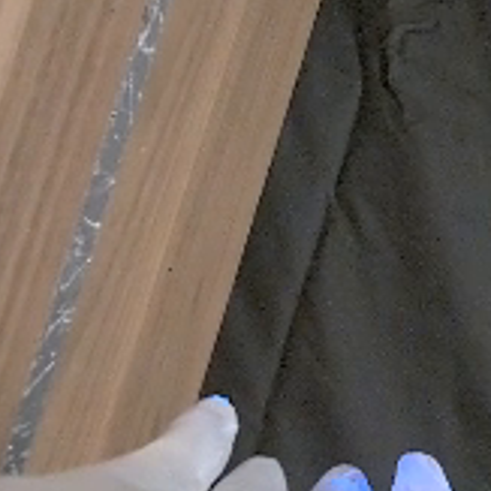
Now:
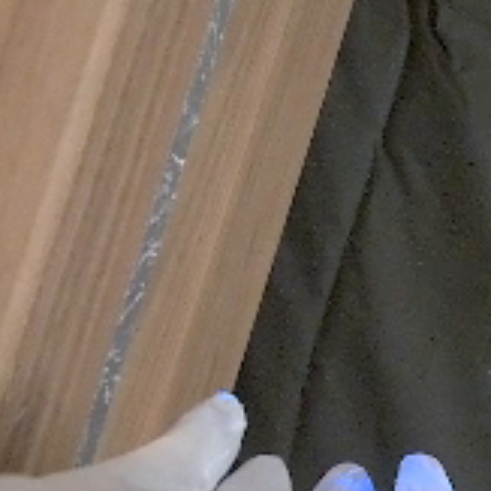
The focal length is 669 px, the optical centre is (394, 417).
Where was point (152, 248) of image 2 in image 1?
[64, 315]
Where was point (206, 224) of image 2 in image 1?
[134, 284]
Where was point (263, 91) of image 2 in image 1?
[197, 147]
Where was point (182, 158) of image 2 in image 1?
[96, 220]
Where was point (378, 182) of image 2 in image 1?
[331, 233]
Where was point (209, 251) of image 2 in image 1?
[140, 311]
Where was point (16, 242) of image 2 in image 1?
out of view
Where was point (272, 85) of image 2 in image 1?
[208, 141]
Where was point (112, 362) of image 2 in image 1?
[19, 438]
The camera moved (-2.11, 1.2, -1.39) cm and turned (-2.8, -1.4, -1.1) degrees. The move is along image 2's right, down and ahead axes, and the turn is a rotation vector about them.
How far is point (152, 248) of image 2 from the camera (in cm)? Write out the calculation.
Same point in image 1: (64, 315)
Lens distortion: small, but non-square pixels can throw off triangulation
Depth ≈ 27.1 cm
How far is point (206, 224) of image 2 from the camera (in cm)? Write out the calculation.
Same point in image 1: (134, 284)
Lens distortion: small, but non-square pixels can throw off triangulation
Depth ≈ 33.1 cm
